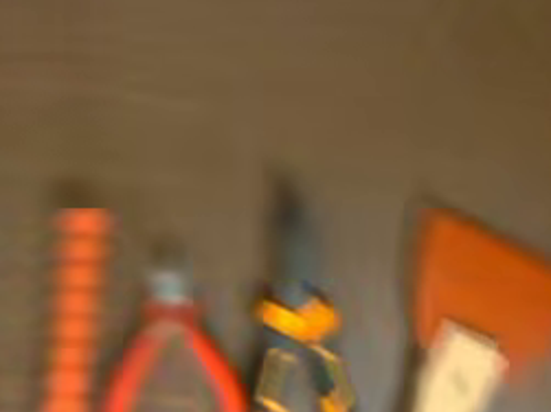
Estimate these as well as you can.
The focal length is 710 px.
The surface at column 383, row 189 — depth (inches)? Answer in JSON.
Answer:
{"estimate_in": 14.8}
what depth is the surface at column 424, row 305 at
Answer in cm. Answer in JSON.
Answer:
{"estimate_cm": 37.9}
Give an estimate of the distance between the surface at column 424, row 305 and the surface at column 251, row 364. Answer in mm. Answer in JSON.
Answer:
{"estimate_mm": 96}
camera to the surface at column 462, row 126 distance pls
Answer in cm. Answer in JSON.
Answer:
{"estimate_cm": 38.0}
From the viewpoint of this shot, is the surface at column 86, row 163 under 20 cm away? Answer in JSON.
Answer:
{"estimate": false}
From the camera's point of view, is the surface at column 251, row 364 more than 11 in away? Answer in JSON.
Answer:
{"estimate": true}
